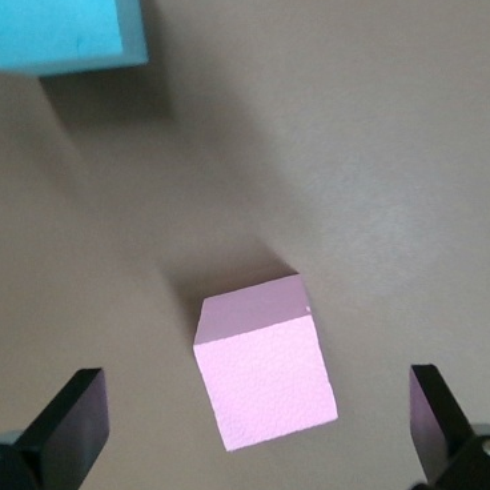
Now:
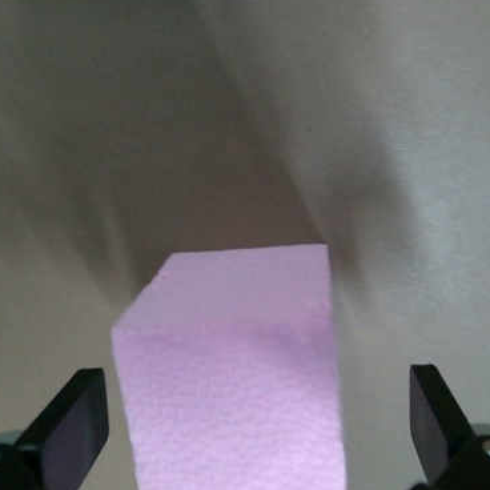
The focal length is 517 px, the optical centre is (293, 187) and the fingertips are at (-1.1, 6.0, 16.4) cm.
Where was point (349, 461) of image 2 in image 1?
[336, 393]
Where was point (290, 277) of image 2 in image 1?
[283, 299]
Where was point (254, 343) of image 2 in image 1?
[272, 338]
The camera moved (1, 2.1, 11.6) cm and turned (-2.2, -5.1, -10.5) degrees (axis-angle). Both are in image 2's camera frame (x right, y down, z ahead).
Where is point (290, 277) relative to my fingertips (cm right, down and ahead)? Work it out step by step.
In image 1: (283, 299)
Lens distortion: small
Without the rotation = (283, 299) rotated by (2.2, 5.1, 10.5) degrees = (310, 279)
Parallax in x = 310 - 290 = 20 px
Pixels from centre = 310 - 293 = 17 px
Depth = (focal length · move right - pixels from centre · move ahead) / parallax = (517 · 1 - 17 · 11.6) / 20 = (517 - 197.2) / 20 = 319.8 / 20 = 16.0 cm
Right of the camera = (x - centre x) · depth / focal length = (290 - 293) · 16.0 / 517 = -0.1 cm
Down from the camera = (y - centre y) · depth / focal length = (277 - 187) · 16.0 / 517 = 2.8 cm
Offset = (right, down, depth) - fingertips = (-0.1, 2.8, 16.0) - (-1.1, 6.0, 16.4) = (1.0, -3.2, -0.4) cm
Is that point where the fingertips would close? no
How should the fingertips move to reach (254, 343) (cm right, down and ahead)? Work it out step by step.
In image 1: (272, 338)
Lens distortion: small
Without the rotation = (272, 338) rotated by (2.2, 5.1, 10.5) degrees = (293, 314)
Parallax in x = 293 - 254 = 39 px
Pixels from centre = 293 - 293 = 0 px
Depth = (focal length · move right - pixels from centre · move ahead) / parallax = (517 · 1 - 0 · 11.6) / 39 = (517 - 0) / 39 = 517 / 39 = 13.3 cm
Right of the camera = (x - centre x) · depth / focal length = (254 - 293) · 13.3 / 517 = -1.0 cm
Down from the camera = (y - centre y) · depth / focal length = (343 - 187) · 13.3 / 517 = 4.0 cm
Offset = (right, down, depth) - fingertips = (-1.0, 4.0, 13.3) - (-1.1, 6.0, 16.4) = (0.1, -2.0, -3.1) cm
Is that point where the fingertips would close? no
